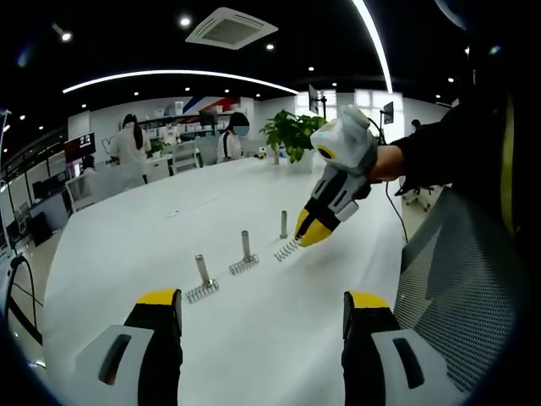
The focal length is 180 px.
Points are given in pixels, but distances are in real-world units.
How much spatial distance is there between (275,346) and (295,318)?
0.048 metres

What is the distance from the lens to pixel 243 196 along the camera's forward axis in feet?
2.021

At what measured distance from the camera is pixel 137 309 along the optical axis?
6.6cm

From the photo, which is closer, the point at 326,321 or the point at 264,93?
the point at 326,321

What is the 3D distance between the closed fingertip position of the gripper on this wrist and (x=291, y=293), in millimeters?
142

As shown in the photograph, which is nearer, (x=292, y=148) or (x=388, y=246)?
(x=388, y=246)

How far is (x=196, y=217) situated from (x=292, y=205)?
276mm

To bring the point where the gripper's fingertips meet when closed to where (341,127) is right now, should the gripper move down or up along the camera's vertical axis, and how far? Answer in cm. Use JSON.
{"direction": "up", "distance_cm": 15.6}

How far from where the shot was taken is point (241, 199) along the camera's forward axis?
59.0 centimetres

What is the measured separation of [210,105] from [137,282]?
260.99 inches

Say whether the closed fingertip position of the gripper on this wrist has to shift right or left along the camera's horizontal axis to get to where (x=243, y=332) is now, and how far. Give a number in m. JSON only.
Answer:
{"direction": "left", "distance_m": 0.032}

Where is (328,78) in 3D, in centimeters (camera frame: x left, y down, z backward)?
(-181.3, -384.2, -397.8)

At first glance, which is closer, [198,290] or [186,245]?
[198,290]

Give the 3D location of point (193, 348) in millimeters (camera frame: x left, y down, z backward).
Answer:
(86, 165, -152)

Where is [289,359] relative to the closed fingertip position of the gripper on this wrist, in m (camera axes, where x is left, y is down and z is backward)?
(-0.022, 0.106, -0.028)

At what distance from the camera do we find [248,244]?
0.296 meters

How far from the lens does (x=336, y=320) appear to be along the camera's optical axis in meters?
0.186

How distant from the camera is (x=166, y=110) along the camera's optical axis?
14.506ft

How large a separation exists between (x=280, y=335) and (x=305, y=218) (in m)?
0.170

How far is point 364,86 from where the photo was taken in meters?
3.855

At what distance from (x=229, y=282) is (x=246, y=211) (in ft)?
0.867

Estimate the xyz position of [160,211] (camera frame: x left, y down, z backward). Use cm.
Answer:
(35.5, 0.5, -52.6)

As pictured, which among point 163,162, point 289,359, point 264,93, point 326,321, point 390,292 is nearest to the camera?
point 289,359

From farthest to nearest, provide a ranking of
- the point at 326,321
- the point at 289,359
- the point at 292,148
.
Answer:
the point at 292,148 > the point at 326,321 > the point at 289,359

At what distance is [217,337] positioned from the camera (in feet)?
0.564

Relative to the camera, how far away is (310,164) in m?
0.920

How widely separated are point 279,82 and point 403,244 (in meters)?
6.172
